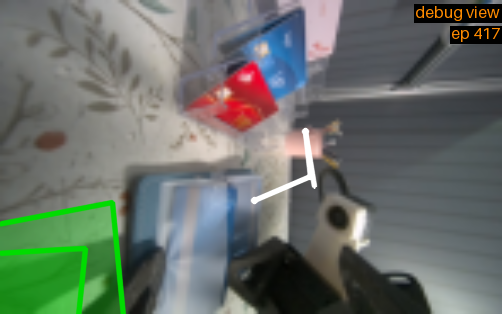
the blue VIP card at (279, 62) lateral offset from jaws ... right 2.3 cm
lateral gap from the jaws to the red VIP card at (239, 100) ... left 0.7 cm
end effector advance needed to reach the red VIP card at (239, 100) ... 7.5 cm
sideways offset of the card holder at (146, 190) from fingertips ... left 5.1 cm
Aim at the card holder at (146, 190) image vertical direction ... up
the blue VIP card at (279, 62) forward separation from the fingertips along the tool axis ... 8.5 cm
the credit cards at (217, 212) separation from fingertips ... 4.3 cm
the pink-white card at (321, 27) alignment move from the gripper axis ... right 5.7 cm, then up 11.1 cm
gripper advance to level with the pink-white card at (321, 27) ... 10.3 cm
